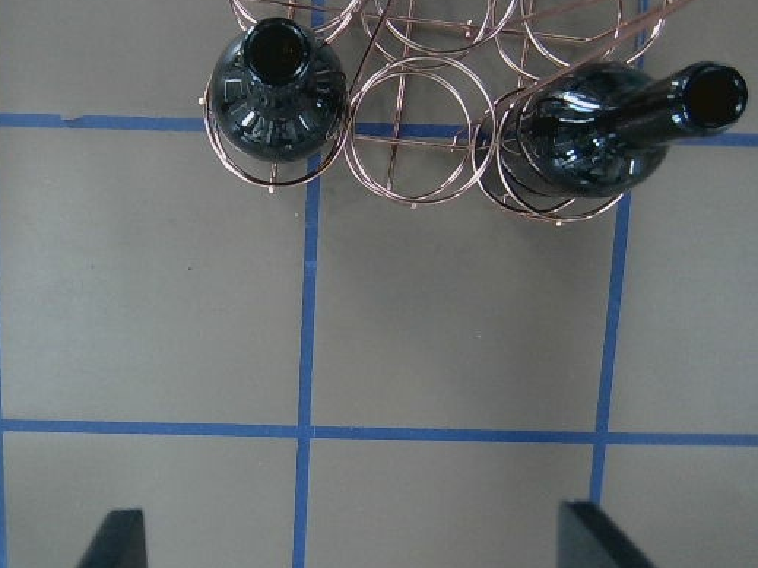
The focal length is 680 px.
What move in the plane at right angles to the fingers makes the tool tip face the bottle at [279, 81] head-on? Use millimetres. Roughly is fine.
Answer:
19 mm left and 121 mm up.
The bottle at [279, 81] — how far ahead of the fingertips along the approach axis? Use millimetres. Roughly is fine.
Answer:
Around 105 mm.
